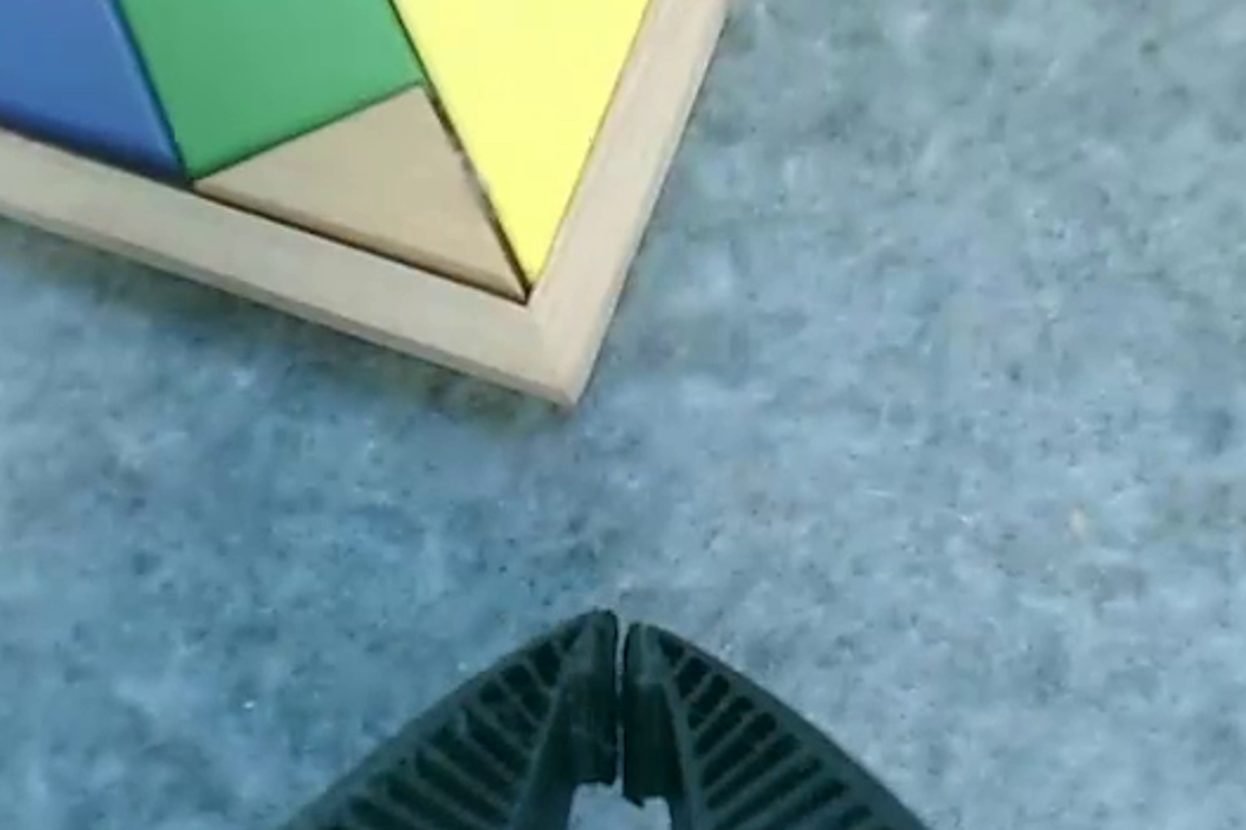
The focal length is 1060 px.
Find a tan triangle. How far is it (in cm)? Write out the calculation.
Position in the image: (379, 183)
Edge pixels: (359, 243), (410, 91)
Size in pixels = sqrt((410 - 359)^2 + (243 - 91)^2) = 160 px
True size ≈ 2.3 cm
Depth = focal length * true size / size in pixels = 1060 * 2.3 / 160 = 15.2 cm
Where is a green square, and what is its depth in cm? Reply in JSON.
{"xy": [265, 29], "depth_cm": 15.3}
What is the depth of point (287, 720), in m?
0.141
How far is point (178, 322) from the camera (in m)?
0.153
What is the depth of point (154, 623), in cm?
14.3
